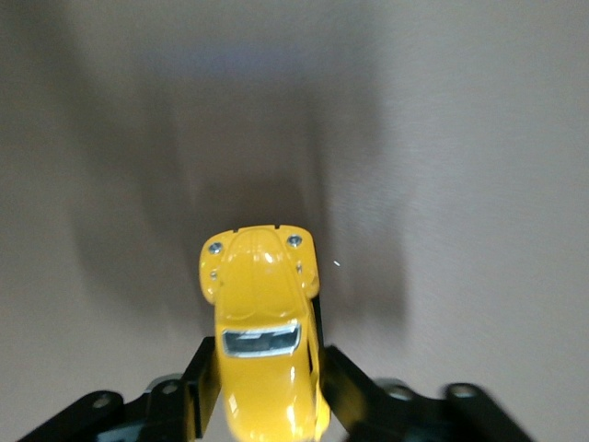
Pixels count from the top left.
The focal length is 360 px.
If the end effector should aim straight at the yellow beetle car at (259, 271), what in-plane move is needed in centimeters? Digits only. Use signs: + is right and up. Answer: -0.3, 4.6
Depth to the yellow beetle car at (259, 271), please. (in centimeters) Digits only. Answer: 12.9
